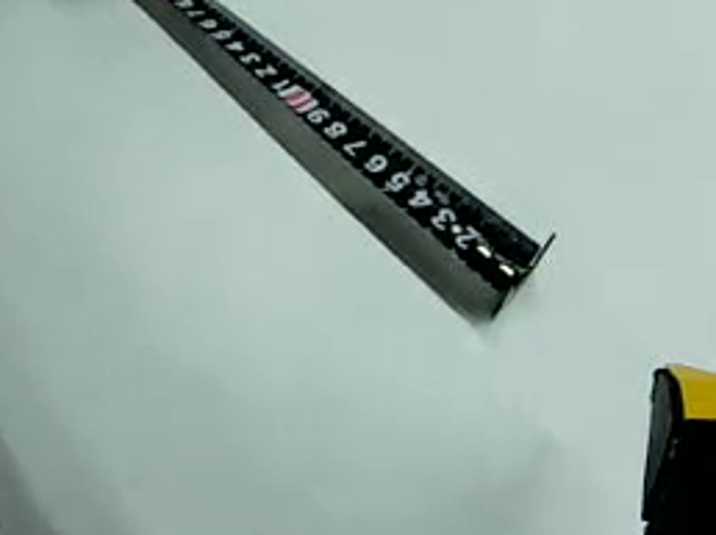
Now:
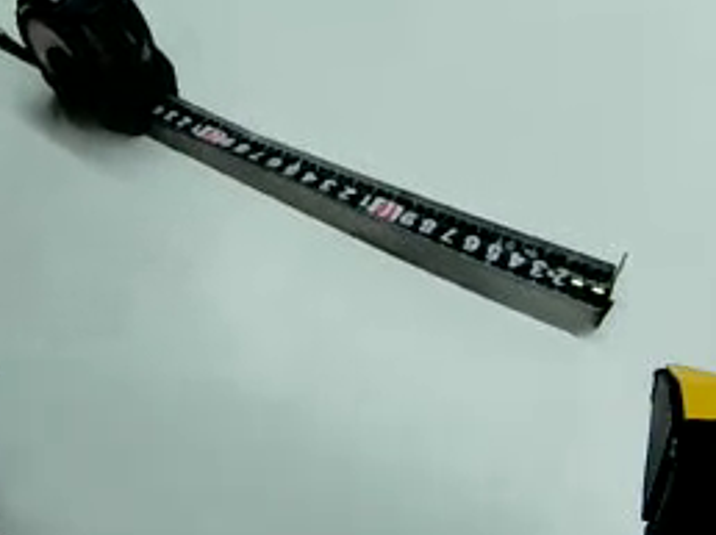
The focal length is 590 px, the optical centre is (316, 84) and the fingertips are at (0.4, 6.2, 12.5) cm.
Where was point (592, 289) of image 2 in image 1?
[499, 265]
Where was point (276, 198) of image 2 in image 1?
[195, 59]
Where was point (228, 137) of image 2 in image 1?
out of view
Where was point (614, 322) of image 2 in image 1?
[515, 318]
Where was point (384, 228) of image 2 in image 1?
[286, 117]
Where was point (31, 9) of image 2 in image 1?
out of view
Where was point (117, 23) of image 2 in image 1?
out of view
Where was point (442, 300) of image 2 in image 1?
[322, 215]
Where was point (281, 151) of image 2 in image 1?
[221, 14]
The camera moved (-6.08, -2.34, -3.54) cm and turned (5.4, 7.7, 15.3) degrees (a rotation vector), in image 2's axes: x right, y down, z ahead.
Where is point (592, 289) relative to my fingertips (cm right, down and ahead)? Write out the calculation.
In image 1: (499, 265)
Lens distortion: too large to triangulate
Depth ≈ 20.3 cm
Right of the camera ≈ 10.8 cm
Down from the camera ≈ 8.0 cm
From the fingertips = (right, down, depth) − fingertips = (10.8, 8.0, 20.3) − (0.4, 6.2, 12.5) = (10.4, 1.8, 7.8) cm
Between the fingers? no
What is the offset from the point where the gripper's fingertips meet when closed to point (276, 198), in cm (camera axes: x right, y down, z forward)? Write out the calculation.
In image 1: (195, 59)
Lens distortion: small
With the camera's turn undone = (195, 59) rotated by (-5.4, -7.7, -15.3) degrees = (115, 159)
Parallax in x = 115 − 276 = -161 px
Pixels from centre = 115 − 316 = -201 px
Depth = (focal length × move right − pixels from centre × move ahead) / parallax = (590 × (-6.08) − (-201) × (-3.54)) / (-161) = (-3587.2 − 711.54) / (-161) = -4298.74 / (-161) = 26.7 cm
Right of the camera = (x − centre x) × depth / focal length = (276 − 316) × 26.7 / 590 = -1.8 cm
Down from the camera = (y − centre y) × depth / focal length = (198 − 84) × 26.7 / 590 = 5.2 cm
From the fingertips = (right, down, depth) − fingertips = (-1.8, 5.2, 26.7) − (0.4, 6.2, 12.5) = (-2.2, -1.0, 14.2) cm
Between the fingers? no
